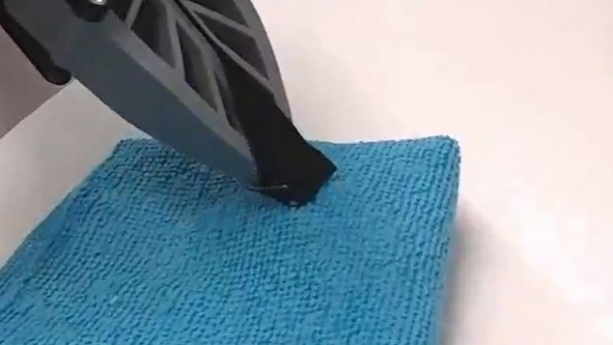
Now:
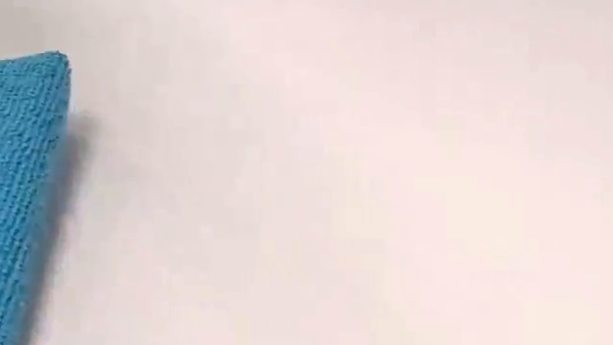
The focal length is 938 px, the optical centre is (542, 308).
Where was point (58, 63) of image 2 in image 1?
[449, 150]
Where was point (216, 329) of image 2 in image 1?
out of view
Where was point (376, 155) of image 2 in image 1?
out of view
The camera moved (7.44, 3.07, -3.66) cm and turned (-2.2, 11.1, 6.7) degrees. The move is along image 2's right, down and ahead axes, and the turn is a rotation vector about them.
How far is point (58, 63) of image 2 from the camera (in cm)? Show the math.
In image 1: (449, 150)
Lens distortion: too large to triangulate
Estimated depth ≈ 29.9 cm
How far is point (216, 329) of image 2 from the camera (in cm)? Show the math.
In image 1: out of view, so can't triangulate
Estimated depth ≈ 25.3 cm
